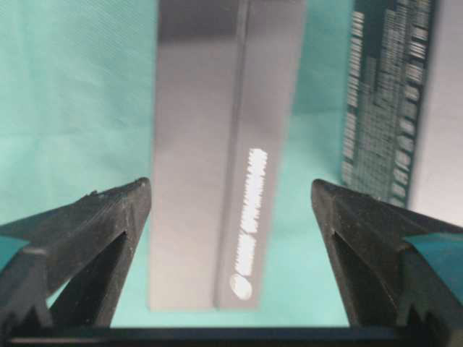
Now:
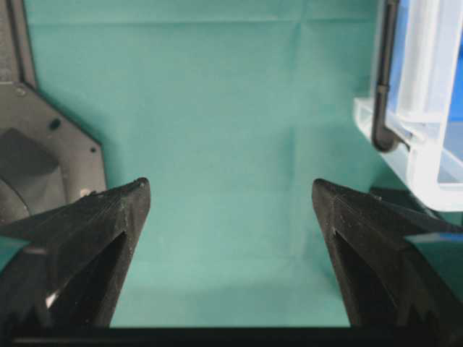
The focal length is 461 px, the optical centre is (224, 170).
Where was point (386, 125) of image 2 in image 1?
out of view
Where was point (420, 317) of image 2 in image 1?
on the gripper
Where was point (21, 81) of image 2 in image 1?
out of view
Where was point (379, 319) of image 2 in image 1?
on the gripper
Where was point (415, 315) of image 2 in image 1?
on the gripper
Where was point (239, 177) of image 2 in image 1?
out of view
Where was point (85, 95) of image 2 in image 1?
out of view
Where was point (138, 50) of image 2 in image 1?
out of view
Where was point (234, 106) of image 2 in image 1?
out of view
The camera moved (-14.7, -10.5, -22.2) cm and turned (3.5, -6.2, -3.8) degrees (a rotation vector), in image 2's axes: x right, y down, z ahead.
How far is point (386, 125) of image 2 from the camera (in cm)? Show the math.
In image 1: out of view, so can't triangulate
Depth ≈ 33.4 cm
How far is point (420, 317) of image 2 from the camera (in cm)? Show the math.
In image 1: it moves with the camera, so can't triangulate
Depth ≈ 8.8 cm
